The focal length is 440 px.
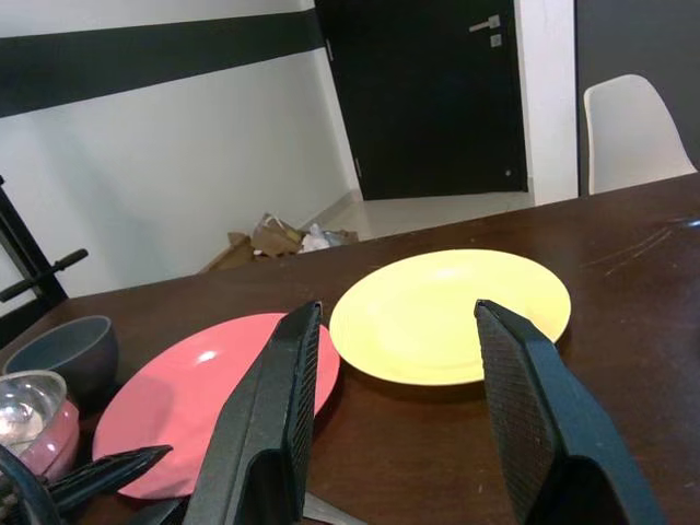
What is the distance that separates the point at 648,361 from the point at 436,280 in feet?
0.687

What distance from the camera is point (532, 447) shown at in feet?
0.244

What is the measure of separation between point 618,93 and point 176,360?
42.79 inches

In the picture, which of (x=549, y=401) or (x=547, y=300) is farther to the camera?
(x=547, y=300)

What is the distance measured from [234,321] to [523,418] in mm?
431

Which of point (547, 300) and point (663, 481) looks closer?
point (663, 481)

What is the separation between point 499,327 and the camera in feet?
0.310

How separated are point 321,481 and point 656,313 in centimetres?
28.3

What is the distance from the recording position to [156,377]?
0.422m

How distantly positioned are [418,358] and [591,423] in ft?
0.981

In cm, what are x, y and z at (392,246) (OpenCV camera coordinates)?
(5.4, -0.8, 59.3)

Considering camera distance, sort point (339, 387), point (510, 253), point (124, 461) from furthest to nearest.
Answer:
point (510, 253), point (339, 387), point (124, 461)

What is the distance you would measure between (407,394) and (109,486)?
205 millimetres

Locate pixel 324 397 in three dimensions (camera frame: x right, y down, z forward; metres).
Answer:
(-0.020, 0.109, 0.329)

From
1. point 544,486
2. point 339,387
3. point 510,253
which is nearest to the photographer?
point 544,486

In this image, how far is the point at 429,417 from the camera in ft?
1.001

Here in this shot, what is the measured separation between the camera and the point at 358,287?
1.557ft

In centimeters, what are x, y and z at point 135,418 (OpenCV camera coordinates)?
(-18.6, 14.3, 37.5)

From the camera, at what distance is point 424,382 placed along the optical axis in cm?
31.4

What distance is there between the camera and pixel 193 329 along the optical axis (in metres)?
0.516

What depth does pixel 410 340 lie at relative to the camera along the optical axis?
1.277ft

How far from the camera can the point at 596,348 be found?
32.5cm

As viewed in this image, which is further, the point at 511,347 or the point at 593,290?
the point at 593,290
